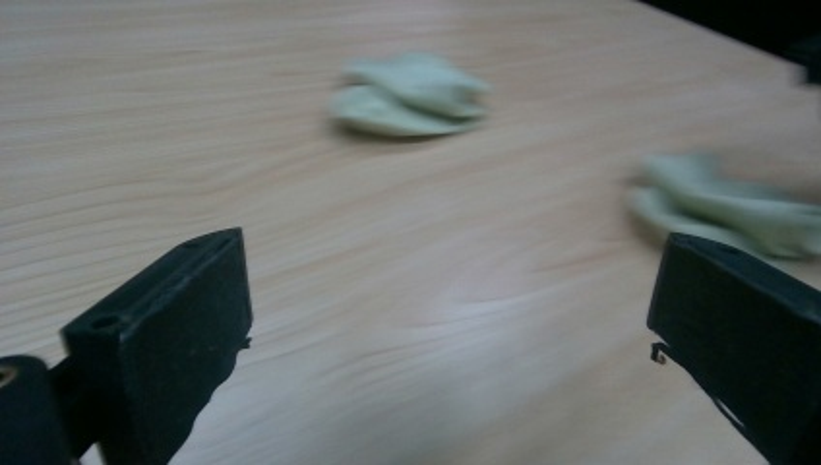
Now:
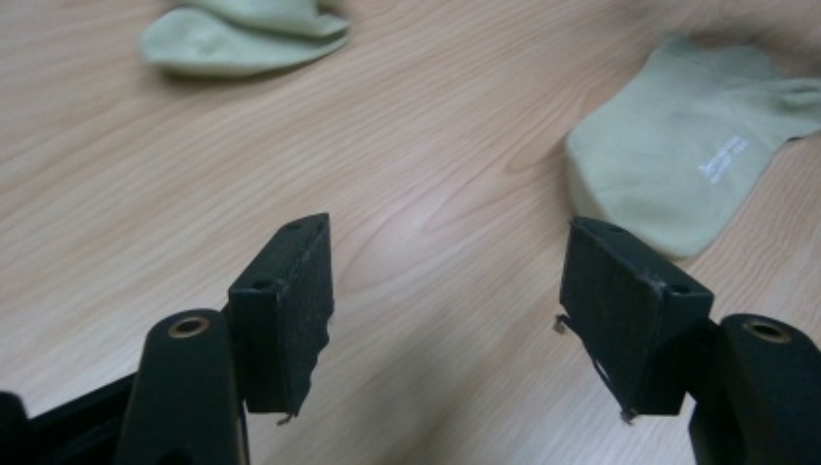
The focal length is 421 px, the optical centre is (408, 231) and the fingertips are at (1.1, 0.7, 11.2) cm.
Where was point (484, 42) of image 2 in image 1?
[589, 141]
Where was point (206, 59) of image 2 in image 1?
[375, 120]
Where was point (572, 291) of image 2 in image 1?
[670, 316]
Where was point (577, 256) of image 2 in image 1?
[680, 277]
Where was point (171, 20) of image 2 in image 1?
[355, 91]
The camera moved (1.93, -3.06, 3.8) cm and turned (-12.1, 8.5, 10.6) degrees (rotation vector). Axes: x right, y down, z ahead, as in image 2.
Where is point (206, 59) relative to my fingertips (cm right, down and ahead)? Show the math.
In image 1: (375, 120)
Lens distortion: small
With the camera's turn undone = (375, 120) rotated by (12.1, -8.5, -10.6) degrees = (274, 29)
Disparity in x = 274 − 206 = 68 px
Pixels from centre = 274 − 408 = -134 px
Depth = (focal length × move right − pixels from centre × move ahead) ÷ disparity = (421 × 1.93 − (-134) × 3.8) ÷ 68 = (812.53 − (-509.2)) ÷ 68 = 1321.73 ÷ 68 = 19.4 cm
Right of the camera ≈ -9.4 cm
Down from the camera ≈ -8.1 cm
From the fingertips = (right, down, depth) − fingertips = (-9.4, -8.1, 19.4) − (1.1, 0.7, 11.2) = (-10.5, -8.8, 8.2) cm
Between the fingers? no
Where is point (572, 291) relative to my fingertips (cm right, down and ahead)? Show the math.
In image 1: (670, 316)
Lens distortion: small
With the camera's turn undone = (670, 316) rotated by (12.1, -8.5, -10.6) degrees = (591, 184)
Disparity in y = 184 − 291 = -107 px
Pixels from centre = 184 − 231 = -47 px
Depth = (focal length × move down − pixels from centre × move ahead) ÷ disparity = (421 × (-3.06) − (-47) × 3.8) ÷ (-107) = (-1288.26 − (-178.6)) ÷ (-107) = -1109.66 ÷ (-107) = 10.4 cm
Right of the camera = (x − centre x) × depth ÷ focal length = (572 − 408) × 10.4 ÷ 421 = 4.1 cm
Down from the camera = (y − centre y) × depth ÷ focal length = (291 − 231) × 10.4 ÷ 421 = 1.5 cm
From the fingertips = (right, down, depth) − fingertips = (4.1, 1.5, 10.4) − (1.1, 0.7, 11.2) = (3.0, 0.8, -0.8) cm
Between the fingers? maybe
